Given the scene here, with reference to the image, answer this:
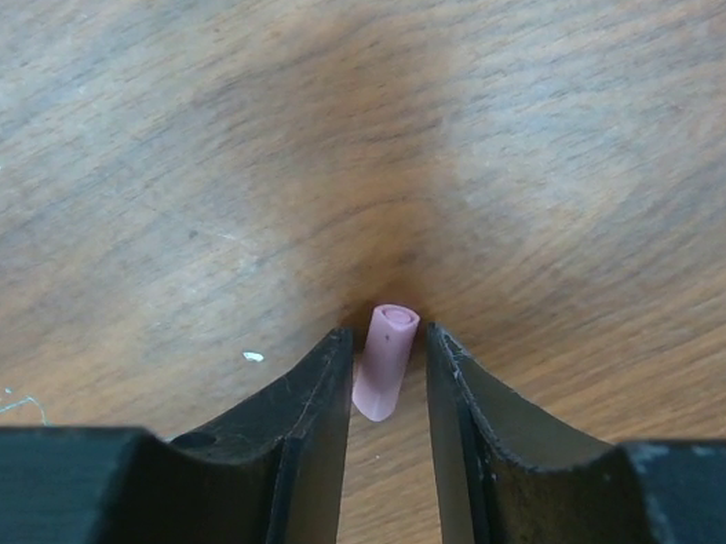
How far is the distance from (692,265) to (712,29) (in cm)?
5.9

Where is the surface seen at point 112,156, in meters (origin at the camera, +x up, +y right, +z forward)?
(0.028, -0.060, 0.132)

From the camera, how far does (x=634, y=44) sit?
120mm

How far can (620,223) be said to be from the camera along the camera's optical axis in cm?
13.7

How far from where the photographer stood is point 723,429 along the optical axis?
16.4cm

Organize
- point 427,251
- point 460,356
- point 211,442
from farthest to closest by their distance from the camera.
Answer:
1. point 427,251
2. point 460,356
3. point 211,442

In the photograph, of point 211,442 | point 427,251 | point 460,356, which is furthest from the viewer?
point 427,251

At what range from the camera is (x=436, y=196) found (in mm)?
135

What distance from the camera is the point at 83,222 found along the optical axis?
0.455 ft

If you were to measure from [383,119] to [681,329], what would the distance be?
10.4 centimetres

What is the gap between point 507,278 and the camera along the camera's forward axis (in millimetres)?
144

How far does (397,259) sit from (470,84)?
47 mm

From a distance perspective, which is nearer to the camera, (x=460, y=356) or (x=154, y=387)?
(x=460, y=356)

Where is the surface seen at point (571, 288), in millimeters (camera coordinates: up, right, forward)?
(-5, 57, 145)

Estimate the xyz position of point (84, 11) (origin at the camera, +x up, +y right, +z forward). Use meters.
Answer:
(0.056, -0.060, 0.119)

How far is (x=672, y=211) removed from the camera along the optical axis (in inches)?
5.36

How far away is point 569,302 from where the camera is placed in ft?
0.482

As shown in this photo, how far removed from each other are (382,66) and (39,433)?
108mm

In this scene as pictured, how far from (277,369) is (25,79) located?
0.093 meters

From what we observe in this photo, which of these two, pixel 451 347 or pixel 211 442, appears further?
pixel 451 347

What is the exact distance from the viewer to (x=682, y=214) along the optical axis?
13.6 centimetres

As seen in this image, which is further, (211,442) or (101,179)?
(101,179)
